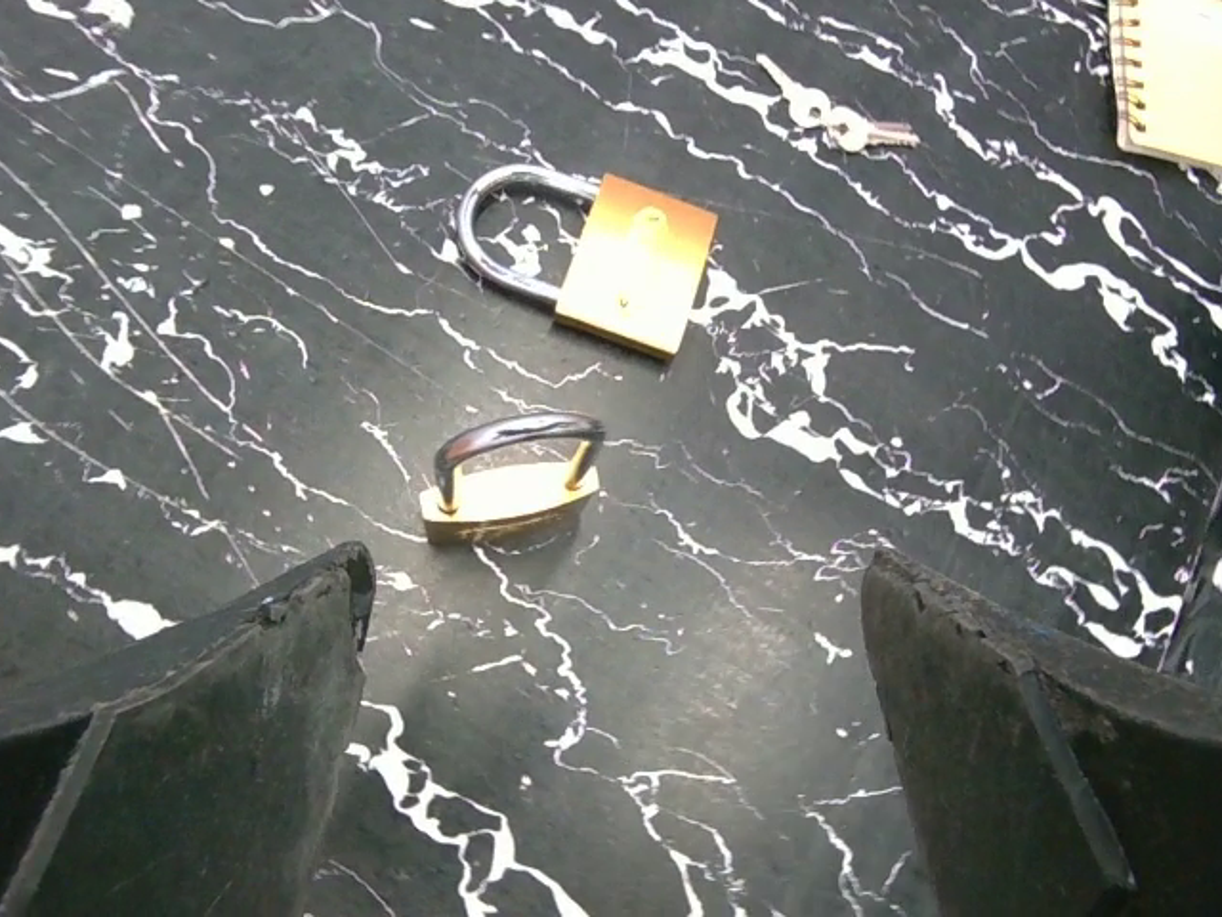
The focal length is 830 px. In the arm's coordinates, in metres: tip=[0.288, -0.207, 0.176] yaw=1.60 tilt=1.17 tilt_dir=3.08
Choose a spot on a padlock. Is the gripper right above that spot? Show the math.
Padlock: at (625, 295)
Going straight down, the gripper lands at: (536, 637)
Gap right in the picture ≈ 0.029 m
Gap up in the picture ≈ 0.130 m
Picture right, in the arm's axes = (cos(yaw), sin(yaw)) = (cos(1.60), sin(1.60)) = (-0.029, 1.000)
Picture up, in the arm's axes = (-sin(yaw), cos(yaw)) = (-1.000, -0.029)
Move = gap right · picture right + gap up · picture up = 0.029 · (-0.029, 1.000) + 0.130 · (-1.000, -0.029) = (-0.131, 0.025) m
Target = tip + move = (0.288, -0.207) + (-0.131, 0.025) = (0.157, -0.182) m
Distance to move = √((-0.131)² + 0.025²) = 0.133 m
Lined up (within 0.02 m)? 0.133 ≥ 0.02, so no
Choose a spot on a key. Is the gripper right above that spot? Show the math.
Key: at (856, 132)
Going straight down, the gripper lands at: (536, 637)
Gap right in the picture ≈ 0.140 m
Gap up in the picture ≈ 0.230 m
Picture right, in the arm's axes = (cos(yaw), sin(yaw)) = (cos(1.60), sin(1.60)) = (-0.029, 1.000)
Picture up, in the arm's axes = (-sin(yaw), cos(yaw)) = (-1.000, -0.029)
Move = gap right · picture right + gap up · picture up = 0.140 · (-0.029, 1.000) + 0.230 · (-1.000, -0.029) = (-0.234, 0.133) m
Target = tip + move = (0.288, -0.207) + (-0.234, 0.133) = (0.054, -0.074) m
Distance to move = √((-0.234)² + 0.133²) = 0.269 m
Lined up (within 0.02 m)? 0.269 ≥ 0.02, so no
